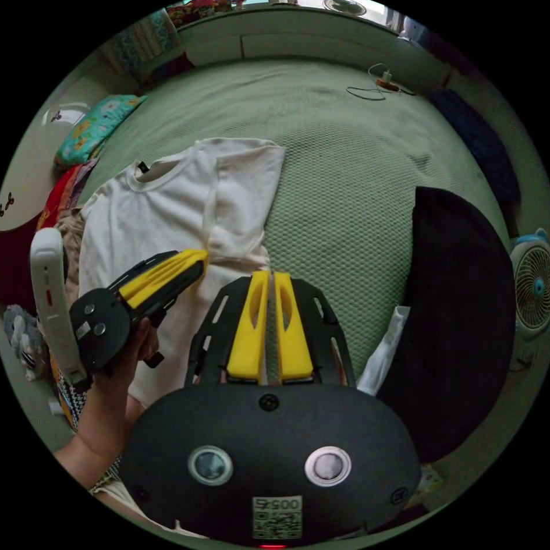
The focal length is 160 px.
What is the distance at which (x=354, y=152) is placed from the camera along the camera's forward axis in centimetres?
23.2

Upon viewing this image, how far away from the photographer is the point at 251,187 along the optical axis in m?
0.23

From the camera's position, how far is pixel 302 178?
23.1 centimetres

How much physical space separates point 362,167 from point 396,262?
0.17 meters

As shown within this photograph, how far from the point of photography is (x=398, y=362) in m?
0.11

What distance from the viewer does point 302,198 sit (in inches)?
8.79

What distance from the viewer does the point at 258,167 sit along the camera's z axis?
0.23 meters

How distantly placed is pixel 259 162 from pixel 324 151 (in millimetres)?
119

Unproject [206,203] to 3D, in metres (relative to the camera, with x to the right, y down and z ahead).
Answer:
(-0.107, -0.111, 0.229)

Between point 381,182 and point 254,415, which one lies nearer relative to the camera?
point 254,415

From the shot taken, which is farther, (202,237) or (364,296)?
(202,237)

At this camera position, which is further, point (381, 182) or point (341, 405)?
point (381, 182)

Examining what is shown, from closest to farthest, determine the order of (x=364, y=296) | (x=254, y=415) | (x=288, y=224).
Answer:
(x=254, y=415)
(x=364, y=296)
(x=288, y=224)

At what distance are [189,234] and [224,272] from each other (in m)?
0.09

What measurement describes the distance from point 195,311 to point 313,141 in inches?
13.77

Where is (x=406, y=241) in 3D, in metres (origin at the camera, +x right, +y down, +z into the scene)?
(0.199, -0.052, 0.197)

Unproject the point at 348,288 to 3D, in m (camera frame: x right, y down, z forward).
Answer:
(0.094, 0.016, 0.197)

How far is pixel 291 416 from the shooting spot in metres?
0.04

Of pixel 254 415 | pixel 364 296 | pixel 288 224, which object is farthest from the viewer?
pixel 288 224

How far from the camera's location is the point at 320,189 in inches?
8.80

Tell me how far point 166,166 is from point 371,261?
397 millimetres

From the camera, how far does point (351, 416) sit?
3.8 centimetres

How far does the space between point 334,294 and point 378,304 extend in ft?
0.21
